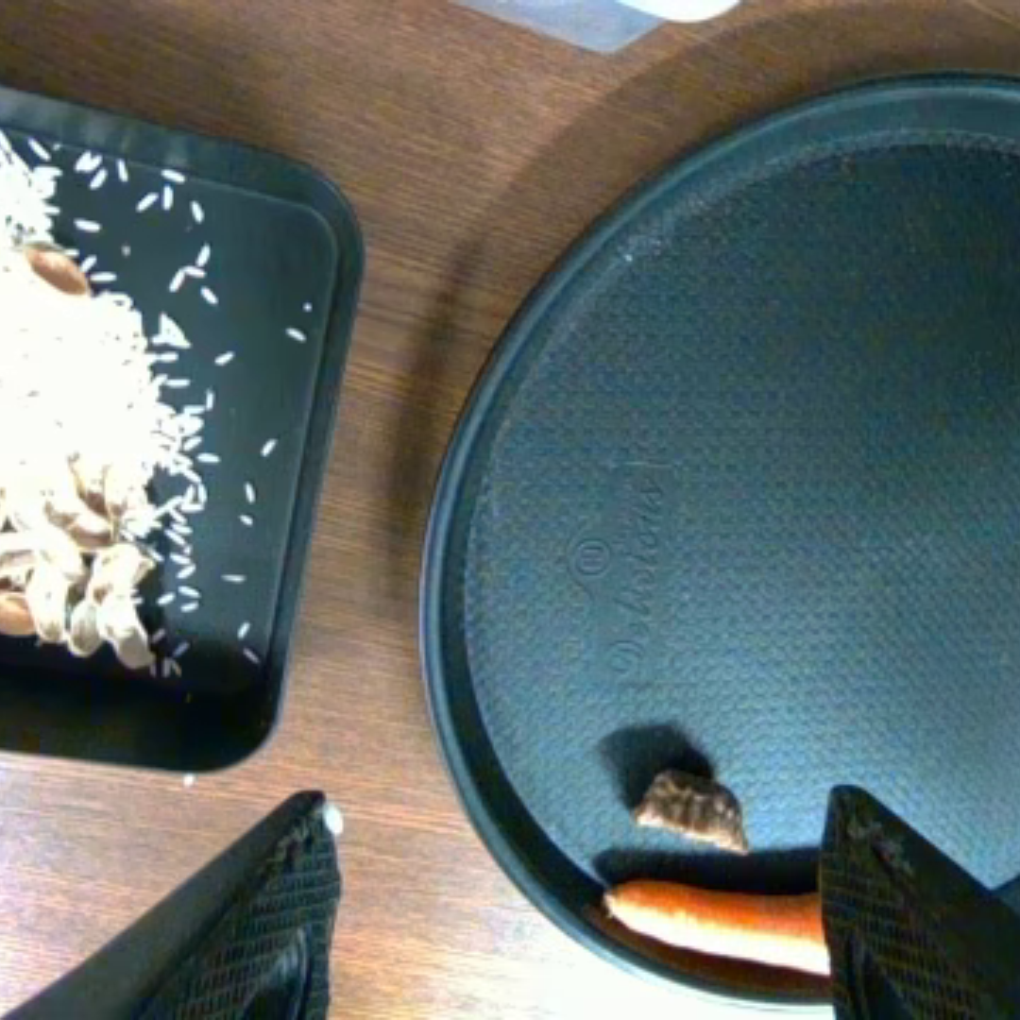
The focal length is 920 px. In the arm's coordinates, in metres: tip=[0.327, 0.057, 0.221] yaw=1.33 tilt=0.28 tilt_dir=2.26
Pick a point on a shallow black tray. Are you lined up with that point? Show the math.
Shallow black tray: at (882, 534)
Where the gripper would land: (471, 466)
Error right in the image ≈ 0.155 m
Error up in the image ≈ -0.032 m
Image right, in the arm's axes = (cos(yaw), sin(yaw)) = (cos(1.33), sin(1.33)) = (0.238, 0.971)
Image up, in the arm's axes = (-sin(yaw), cos(yaw)) = (-0.971, 0.238)
Move = error right × image right + error up × image up = 0.155 × (0.238, 0.971) + (-0.032) × (-0.971, 0.238) = (0.068, 0.143) m
New position = tip + move = (0.327, 0.057) + (0.068, 0.143) = (0.395, 0.200) m
Length of the move = √(0.068² + 0.143²) = 0.158 m
Lined up (within 0.02 m)? 0.158 ≥ 0.02, so no
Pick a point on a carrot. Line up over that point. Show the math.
Carrot: at (738, 925)
Where the gripper would land: (471, 466)
Error right in the image ≈ 0.101 m
Error up in the image ≈ -0.184 m
Image right, in the arm's axes = (cos(yaw), sin(yaw)) = (cos(1.33), sin(1.33)) = (0.238, 0.971)
Image up, in the arm's axes = (-sin(yaw), cos(yaw)) = (-0.971, 0.238)
Move = error right × image right + error up × image up = 0.101 × (0.238, 0.971) + (-0.184) × (-0.971, 0.238) = (0.203, 0.054) m
New position = tip + move = (0.327, 0.057) + (0.203, 0.054) = (0.530, 0.111) m
Length of the move = √(0.203² + 0.054²) = 0.210 m
Lined up before the move (within 0.02 m)? 0.210 ≥ 0.02, so no
